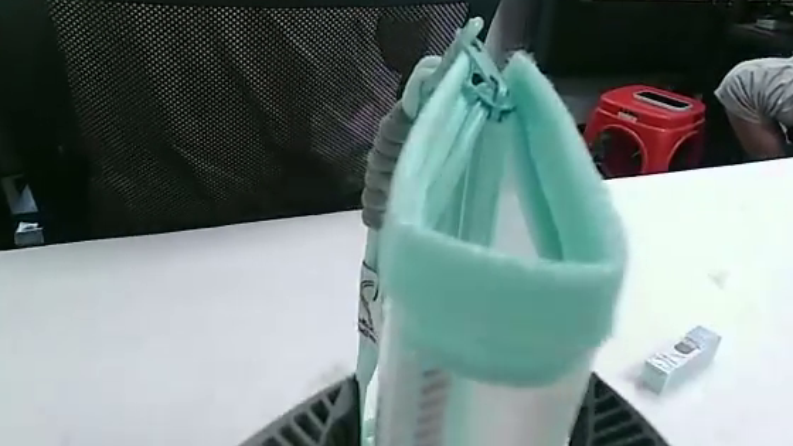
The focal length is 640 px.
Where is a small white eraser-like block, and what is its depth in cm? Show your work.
Position in the image: (680, 357)
Edges: (643, 386), (715, 333)
Span in pixels = √((715 - 643)² + (386 - 333)²) = 89 px
Actual span ≈ 4.5 cm
Depth = focal length · actual span / span in pixels = 640 · 4.5 / 89 = 32.4 cm
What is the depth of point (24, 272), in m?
0.321
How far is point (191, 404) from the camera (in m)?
0.275
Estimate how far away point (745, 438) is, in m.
0.291
